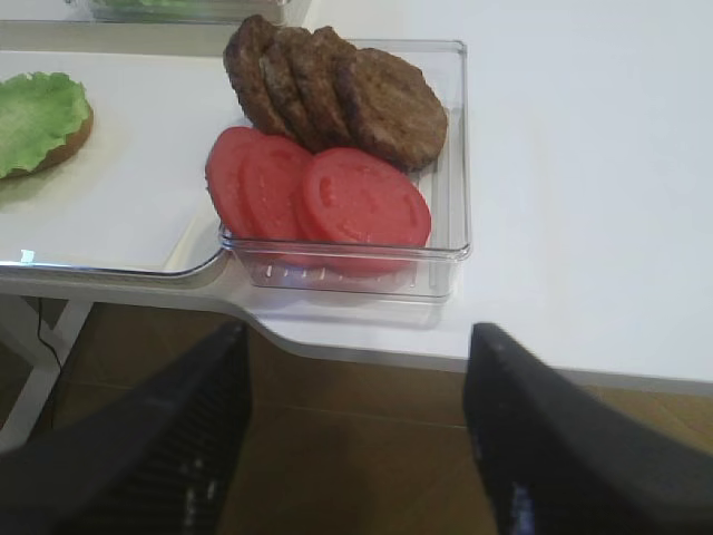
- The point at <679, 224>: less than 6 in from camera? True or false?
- false
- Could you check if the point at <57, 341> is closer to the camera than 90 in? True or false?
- true
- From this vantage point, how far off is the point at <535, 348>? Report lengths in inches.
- 11.5 in
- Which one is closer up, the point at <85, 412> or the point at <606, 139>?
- the point at <606, 139>
